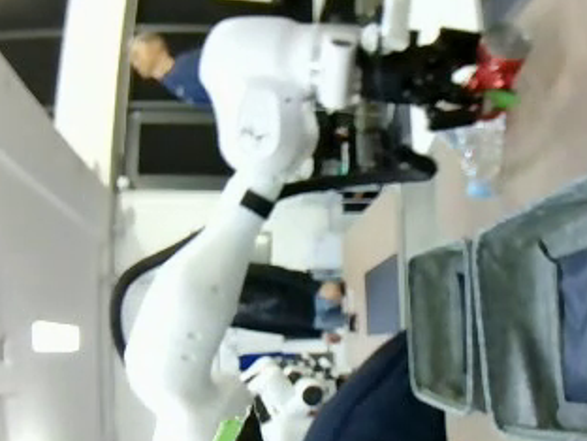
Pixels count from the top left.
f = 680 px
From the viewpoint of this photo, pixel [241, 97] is 77.7 cm away.
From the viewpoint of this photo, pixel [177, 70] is 309.9 cm away.
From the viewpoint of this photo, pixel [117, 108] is 573.2 cm away.
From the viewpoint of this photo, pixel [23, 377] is 367.3 cm away.
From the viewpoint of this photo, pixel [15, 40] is 571.5 cm away.
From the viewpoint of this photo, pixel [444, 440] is 114.2 cm away.
